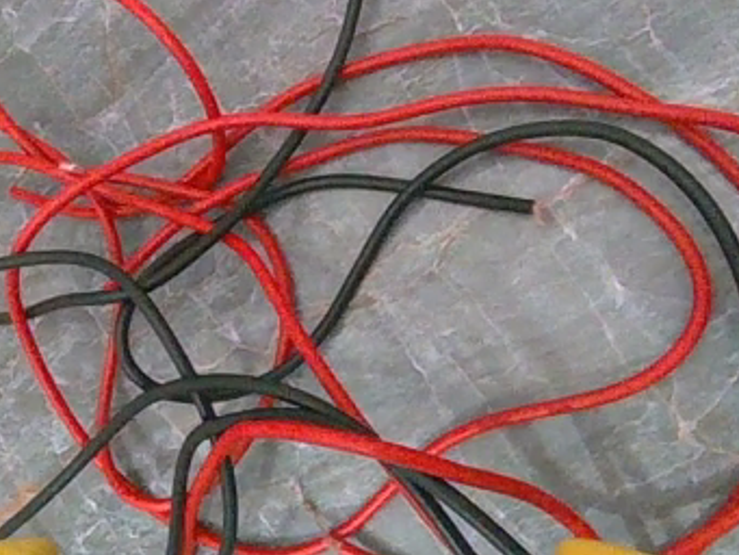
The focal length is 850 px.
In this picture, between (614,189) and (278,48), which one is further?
(278,48)

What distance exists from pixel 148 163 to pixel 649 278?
126 mm

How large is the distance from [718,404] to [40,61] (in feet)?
0.636

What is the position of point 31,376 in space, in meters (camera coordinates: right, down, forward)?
(-0.094, 0.027, 0.230)

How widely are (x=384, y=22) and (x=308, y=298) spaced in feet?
0.217

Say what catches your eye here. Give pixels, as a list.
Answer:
- tangled cables [250, 291]

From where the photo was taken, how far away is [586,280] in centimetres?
17.7

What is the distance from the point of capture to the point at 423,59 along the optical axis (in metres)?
0.192

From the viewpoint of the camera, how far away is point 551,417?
178mm

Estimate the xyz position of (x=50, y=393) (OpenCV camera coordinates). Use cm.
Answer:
(-7.9, 2.9, 20.5)

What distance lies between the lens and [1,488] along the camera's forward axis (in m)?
0.232

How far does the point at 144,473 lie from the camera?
215 mm

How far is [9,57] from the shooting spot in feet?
0.782

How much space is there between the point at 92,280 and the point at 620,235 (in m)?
0.134

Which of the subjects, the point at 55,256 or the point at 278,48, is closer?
the point at 55,256

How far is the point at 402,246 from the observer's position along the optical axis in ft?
0.629

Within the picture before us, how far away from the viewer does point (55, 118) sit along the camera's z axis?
0.231 m

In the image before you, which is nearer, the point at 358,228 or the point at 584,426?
the point at 584,426
